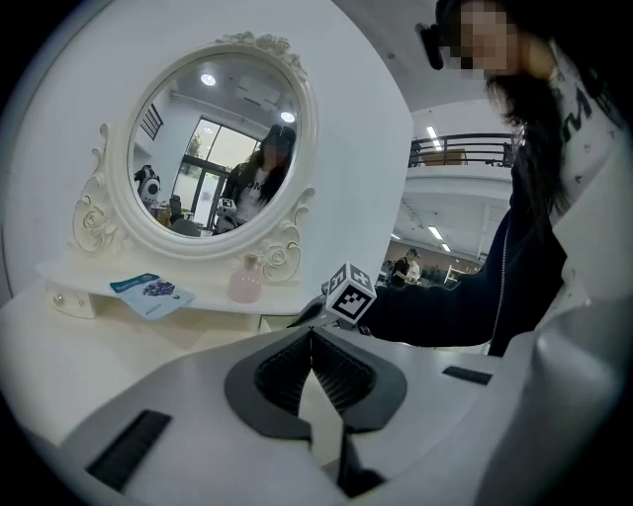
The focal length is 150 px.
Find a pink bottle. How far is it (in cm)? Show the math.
Pixel: (244, 284)
Edge pixels: (229, 278), (260, 278)
Size in the image = 260 - 229 = 31 px
Physical size ≈ 7.0 cm
Depth = focal length × physical size / size in the image = 150 × 7.0 / 31 = 33.9 cm
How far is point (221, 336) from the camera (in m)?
0.284
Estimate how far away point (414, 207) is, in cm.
331.4
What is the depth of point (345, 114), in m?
0.431
